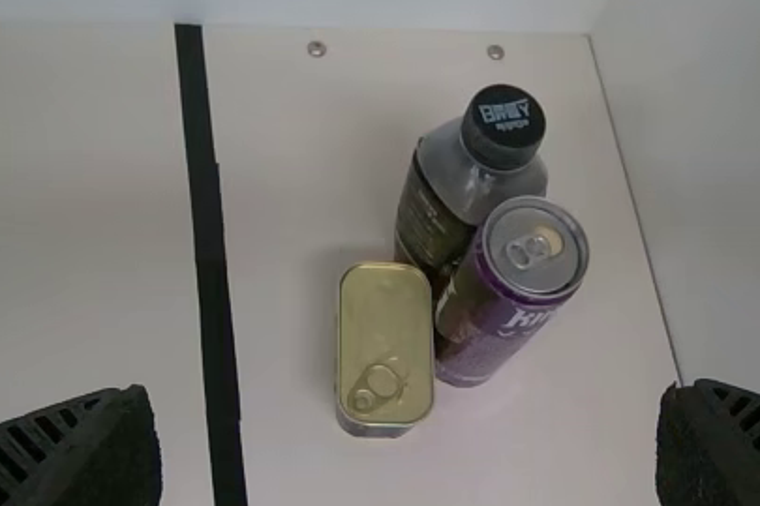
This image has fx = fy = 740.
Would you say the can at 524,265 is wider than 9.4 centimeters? No.
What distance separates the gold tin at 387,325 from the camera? About 43.6 centimeters.
